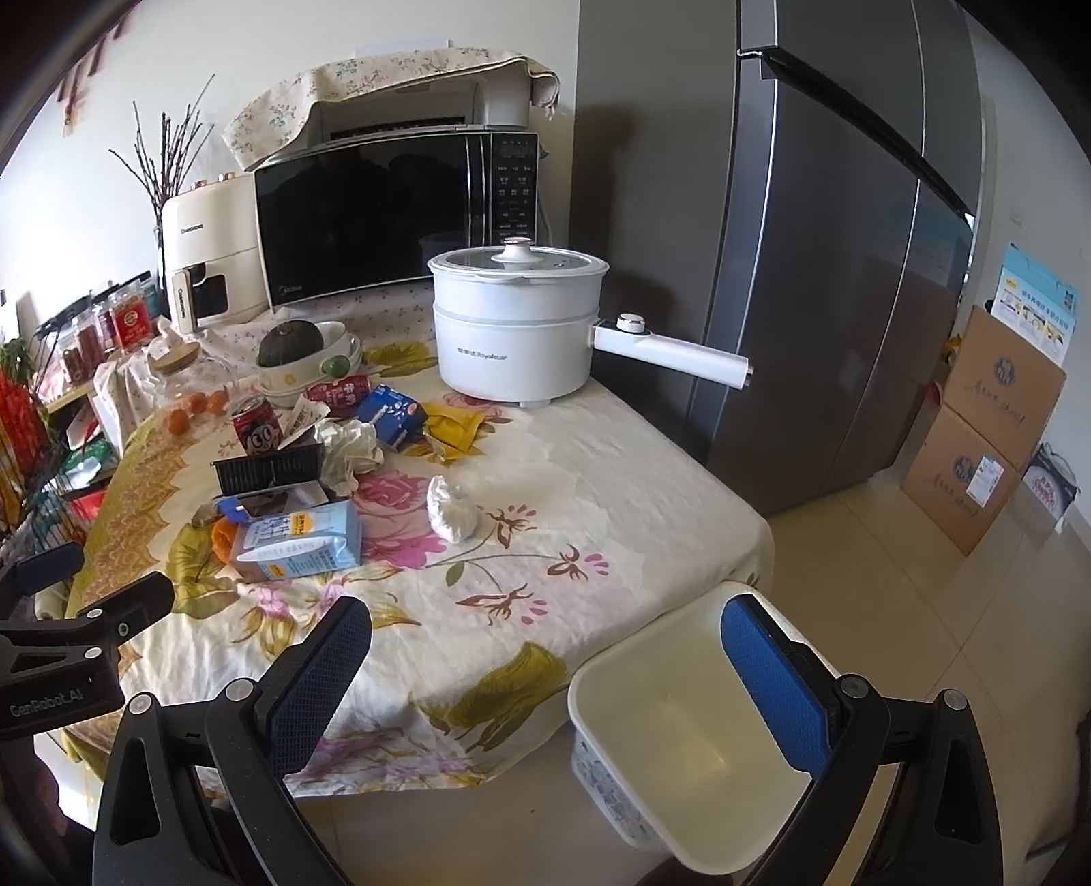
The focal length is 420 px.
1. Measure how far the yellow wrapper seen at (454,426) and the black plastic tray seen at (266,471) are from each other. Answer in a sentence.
The Euclidean distance from the yellow wrapper seen at (454,426) to the black plastic tray seen at (266,471) measures 21.6 cm.
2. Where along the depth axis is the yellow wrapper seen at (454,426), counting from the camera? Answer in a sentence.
The distance between the lens and the yellow wrapper seen at (454,426) is 46.6 cm.
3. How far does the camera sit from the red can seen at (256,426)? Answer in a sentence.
The distance between the lens and the red can seen at (256,426) is 37.7 cm.
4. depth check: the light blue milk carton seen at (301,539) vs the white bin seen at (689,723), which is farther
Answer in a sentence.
When the light blue milk carton seen at (301,539) and the white bin seen at (689,723) are compared by camera distance, the farther is the white bin.
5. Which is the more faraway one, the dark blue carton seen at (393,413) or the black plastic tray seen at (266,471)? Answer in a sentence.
From the camera's viewpoint, the farther of the dark blue carton seen at (393,413) and the black plastic tray seen at (266,471) is the dark blue carton.
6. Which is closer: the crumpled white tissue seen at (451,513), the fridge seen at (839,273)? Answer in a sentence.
Of the two, the crumpled white tissue seen at (451,513) and the fridge seen at (839,273), the one nearest the camera is the crumpled white tissue.
